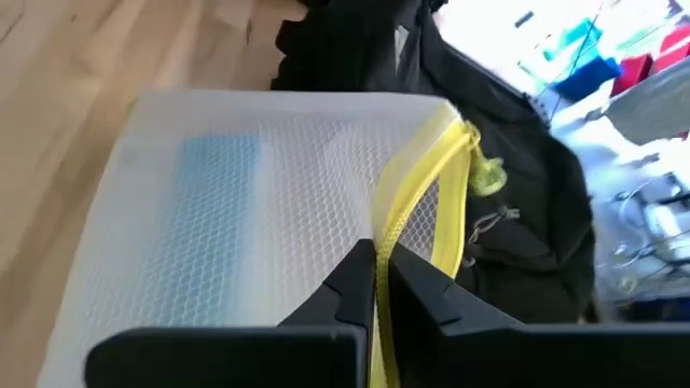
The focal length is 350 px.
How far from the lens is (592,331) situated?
34 mm

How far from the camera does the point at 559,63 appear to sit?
10.179 feet

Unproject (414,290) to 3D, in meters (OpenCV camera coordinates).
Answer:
(0.014, 0.019, 0.069)

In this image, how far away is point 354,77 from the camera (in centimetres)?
29.3

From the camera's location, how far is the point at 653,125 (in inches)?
118.45

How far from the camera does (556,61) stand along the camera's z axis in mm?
3126

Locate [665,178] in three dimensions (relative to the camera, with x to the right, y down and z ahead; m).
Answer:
(3.089, -0.162, 3.326)

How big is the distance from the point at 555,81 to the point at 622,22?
2.811 feet

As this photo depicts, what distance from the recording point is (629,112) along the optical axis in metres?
2.94

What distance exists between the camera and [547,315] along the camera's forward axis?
37.5 cm

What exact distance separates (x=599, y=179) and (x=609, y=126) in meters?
0.71

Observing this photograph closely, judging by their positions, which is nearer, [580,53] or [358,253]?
[358,253]

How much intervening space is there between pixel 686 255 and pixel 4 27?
3.73 metres

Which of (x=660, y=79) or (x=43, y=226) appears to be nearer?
(x=43, y=226)

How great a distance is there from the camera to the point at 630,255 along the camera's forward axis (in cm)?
255.7

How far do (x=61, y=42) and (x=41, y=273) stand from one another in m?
0.17

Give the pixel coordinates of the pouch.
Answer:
[236,216]

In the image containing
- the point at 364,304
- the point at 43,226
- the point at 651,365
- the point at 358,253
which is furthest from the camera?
the point at 43,226
